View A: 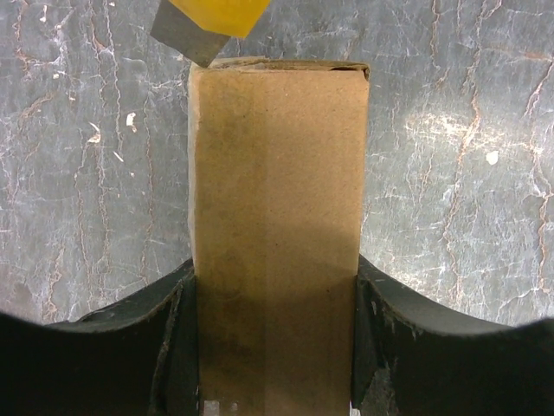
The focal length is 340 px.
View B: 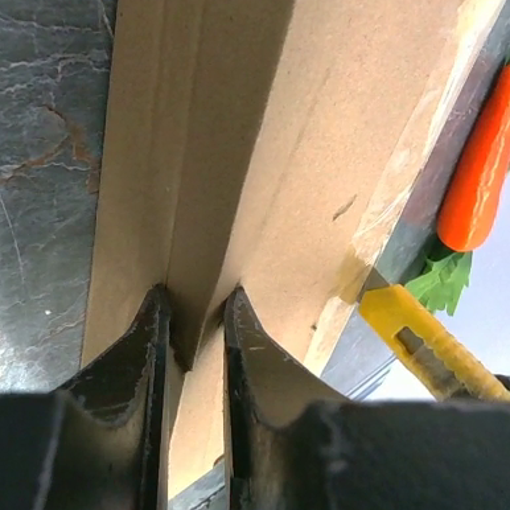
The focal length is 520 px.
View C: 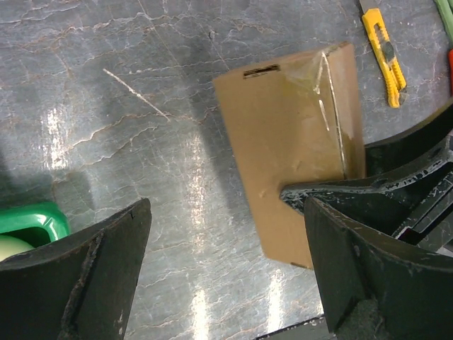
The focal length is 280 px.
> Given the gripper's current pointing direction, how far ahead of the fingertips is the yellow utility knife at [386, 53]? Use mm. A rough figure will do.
236mm.
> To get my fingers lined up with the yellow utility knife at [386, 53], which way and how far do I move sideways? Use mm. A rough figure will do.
Right by 189mm.
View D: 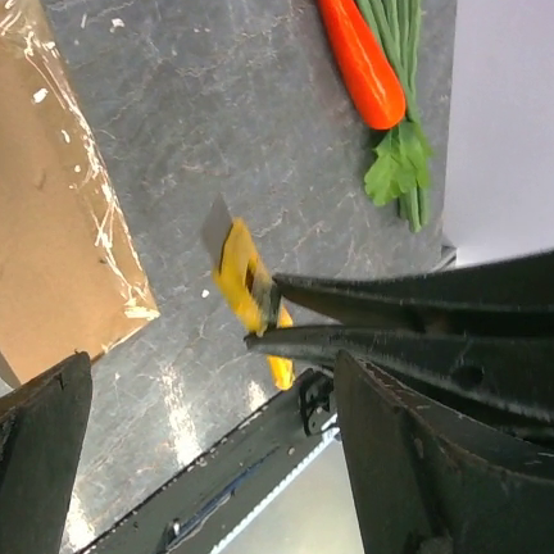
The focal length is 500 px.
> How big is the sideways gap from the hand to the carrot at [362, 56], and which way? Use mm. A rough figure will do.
Right by 132mm.
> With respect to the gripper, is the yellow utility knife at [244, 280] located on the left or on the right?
Right.
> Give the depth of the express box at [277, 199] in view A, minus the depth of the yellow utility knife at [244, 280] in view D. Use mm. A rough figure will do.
-58mm.
